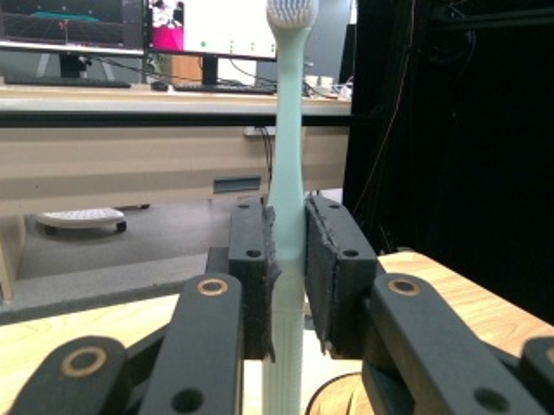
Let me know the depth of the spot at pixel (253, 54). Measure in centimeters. 177 cm
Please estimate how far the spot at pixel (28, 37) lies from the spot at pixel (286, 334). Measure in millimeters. 1789 mm
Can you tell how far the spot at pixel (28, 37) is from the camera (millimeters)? 1415 mm
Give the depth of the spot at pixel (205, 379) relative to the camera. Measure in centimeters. 5 cm
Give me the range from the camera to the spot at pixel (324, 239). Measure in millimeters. 87 mm
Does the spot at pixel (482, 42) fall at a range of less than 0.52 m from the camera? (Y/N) N
